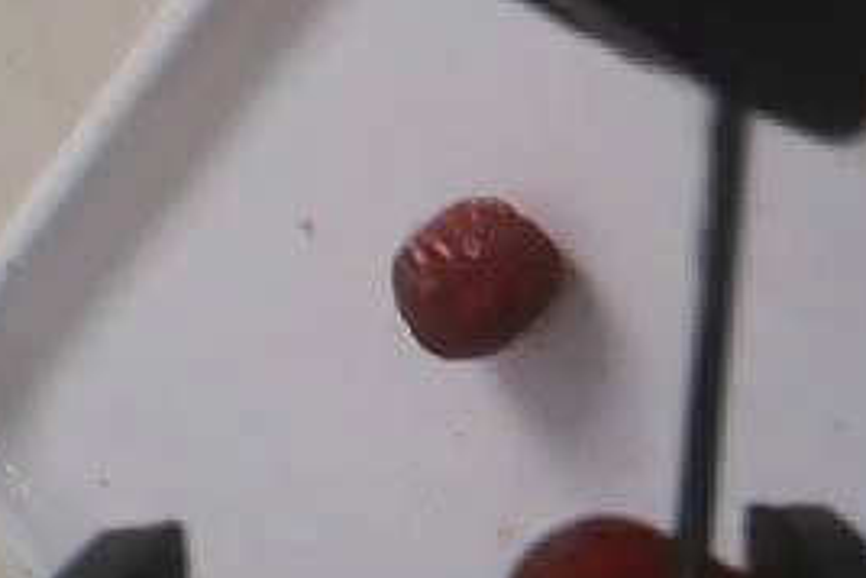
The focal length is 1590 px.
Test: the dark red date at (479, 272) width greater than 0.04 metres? No
